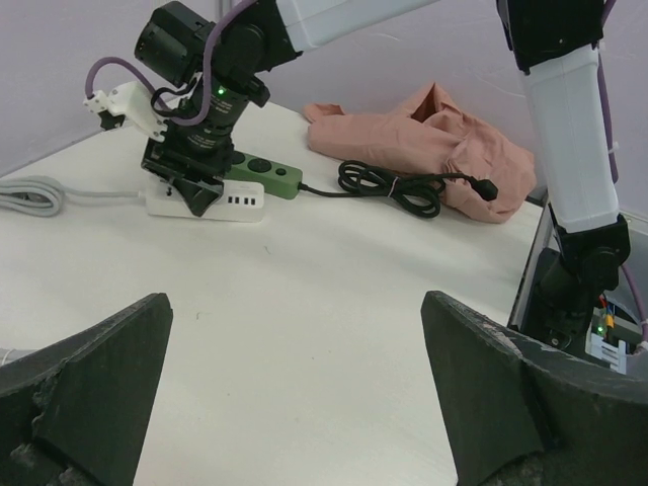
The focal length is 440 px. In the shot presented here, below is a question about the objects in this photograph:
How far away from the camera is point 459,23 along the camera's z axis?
2.392 feet

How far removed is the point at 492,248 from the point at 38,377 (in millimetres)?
641

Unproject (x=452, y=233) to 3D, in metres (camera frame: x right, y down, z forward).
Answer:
(0.189, -0.014, 0.658)

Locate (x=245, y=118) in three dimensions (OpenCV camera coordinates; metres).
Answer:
(-0.150, -0.236, 0.826)

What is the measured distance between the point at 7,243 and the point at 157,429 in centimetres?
31.9

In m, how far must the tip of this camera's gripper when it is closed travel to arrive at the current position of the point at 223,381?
0.316

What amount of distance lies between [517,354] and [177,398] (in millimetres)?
384

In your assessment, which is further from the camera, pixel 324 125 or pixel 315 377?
pixel 324 125

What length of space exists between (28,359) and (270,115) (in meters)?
0.812

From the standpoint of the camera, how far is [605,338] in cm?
54.8

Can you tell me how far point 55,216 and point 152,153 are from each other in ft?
0.628

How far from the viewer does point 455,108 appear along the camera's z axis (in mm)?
774

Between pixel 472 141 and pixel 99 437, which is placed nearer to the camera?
pixel 99 437

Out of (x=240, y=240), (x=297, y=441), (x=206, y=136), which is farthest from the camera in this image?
(x=240, y=240)

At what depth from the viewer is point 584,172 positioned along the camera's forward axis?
430 millimetres

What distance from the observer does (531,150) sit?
31.06 inches

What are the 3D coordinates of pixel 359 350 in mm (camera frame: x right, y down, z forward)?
(39, 118, 480)

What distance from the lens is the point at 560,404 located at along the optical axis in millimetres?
72

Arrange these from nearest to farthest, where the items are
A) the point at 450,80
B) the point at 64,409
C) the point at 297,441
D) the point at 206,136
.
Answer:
the point at 64,409 → the point at 297,441 → the point at 206,136 → the point at 450,80

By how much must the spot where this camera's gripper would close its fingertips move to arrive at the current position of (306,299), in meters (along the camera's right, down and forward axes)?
(-0.012, 0.048, 0.373)

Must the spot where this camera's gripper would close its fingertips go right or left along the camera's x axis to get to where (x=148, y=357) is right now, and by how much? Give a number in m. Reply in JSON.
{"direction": "left", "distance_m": 0.041}

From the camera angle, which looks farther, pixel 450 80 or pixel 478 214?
pixel 450 80

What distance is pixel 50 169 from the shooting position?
631 mm

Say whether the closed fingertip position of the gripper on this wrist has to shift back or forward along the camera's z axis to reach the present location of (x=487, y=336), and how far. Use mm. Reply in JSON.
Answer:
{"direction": "back", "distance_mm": 47}

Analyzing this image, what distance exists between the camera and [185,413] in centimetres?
39.9

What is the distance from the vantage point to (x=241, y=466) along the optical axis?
1.225 ft

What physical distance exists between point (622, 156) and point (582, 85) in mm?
438
